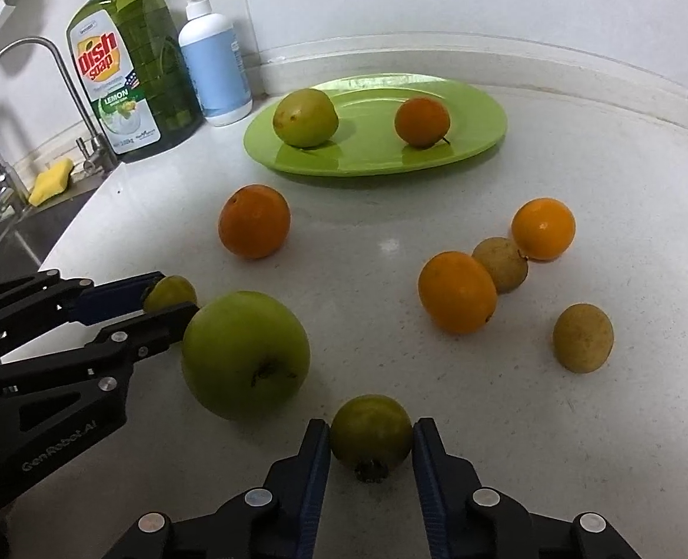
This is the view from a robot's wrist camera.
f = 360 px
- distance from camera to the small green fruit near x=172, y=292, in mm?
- about 164 millimeters
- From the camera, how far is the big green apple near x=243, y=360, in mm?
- about 114 millimeters
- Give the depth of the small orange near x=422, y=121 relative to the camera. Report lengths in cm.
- about 23.3 centimeters
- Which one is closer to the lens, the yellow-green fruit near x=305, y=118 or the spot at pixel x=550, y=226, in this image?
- the spot at pixel x=550, y=226
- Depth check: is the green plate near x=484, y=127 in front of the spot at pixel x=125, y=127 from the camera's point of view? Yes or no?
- yes
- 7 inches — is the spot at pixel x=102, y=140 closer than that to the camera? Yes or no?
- no
